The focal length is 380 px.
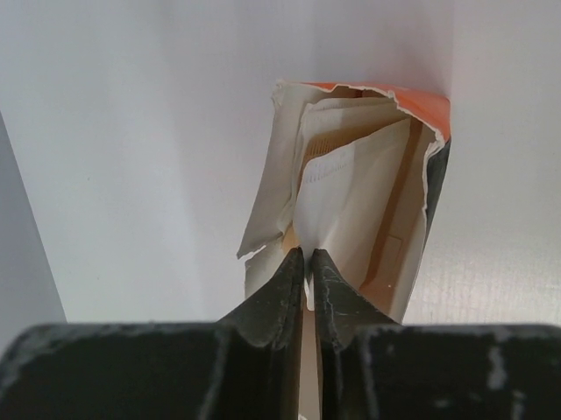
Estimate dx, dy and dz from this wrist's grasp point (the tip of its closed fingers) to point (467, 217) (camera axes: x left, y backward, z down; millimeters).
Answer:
(-107, -80, -14)

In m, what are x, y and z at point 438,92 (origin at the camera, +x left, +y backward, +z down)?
(-0.093, -0.213, -0.069)

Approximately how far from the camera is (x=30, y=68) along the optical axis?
0.344m

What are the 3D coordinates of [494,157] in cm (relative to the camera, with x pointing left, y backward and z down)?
(-12.6, -21.1, -3.1)

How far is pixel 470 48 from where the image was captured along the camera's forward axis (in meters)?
0.199

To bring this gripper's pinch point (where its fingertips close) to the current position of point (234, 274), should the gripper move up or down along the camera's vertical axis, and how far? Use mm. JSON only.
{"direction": "down", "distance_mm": 36}

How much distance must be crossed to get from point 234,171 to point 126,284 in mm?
184

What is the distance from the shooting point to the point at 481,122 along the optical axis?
0.683 feet

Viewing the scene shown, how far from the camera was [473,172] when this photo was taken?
0.218 metres

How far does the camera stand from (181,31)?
0.271m

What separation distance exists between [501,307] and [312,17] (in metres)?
0.223

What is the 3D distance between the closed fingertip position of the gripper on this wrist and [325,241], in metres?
0.009

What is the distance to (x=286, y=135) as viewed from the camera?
0.424 feet

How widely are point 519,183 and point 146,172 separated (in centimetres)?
27.9

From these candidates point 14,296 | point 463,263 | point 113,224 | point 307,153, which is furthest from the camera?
point 14,296

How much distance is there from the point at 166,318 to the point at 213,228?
124 mm

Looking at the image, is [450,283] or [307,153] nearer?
[307,153]

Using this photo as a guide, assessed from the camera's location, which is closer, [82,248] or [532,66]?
[532,66]

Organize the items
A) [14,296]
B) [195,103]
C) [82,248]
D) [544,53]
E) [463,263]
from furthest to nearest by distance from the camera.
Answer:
[14,296]
[82,248]
[195,103]
[463,263]
[544,53]

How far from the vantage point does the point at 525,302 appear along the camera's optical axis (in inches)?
9.03

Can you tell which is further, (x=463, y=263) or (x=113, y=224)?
(x=113, y=224)

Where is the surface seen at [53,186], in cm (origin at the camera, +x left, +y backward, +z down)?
(21.9, -38.3, -2.2)

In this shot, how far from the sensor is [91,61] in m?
0.314

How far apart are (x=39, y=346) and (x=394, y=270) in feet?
0.788

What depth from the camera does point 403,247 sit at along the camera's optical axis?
24.5 cm

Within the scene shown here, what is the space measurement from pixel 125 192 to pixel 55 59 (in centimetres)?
12.2

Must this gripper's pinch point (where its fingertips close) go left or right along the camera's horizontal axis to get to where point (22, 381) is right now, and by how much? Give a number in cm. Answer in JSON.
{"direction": "left", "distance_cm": 3.3}
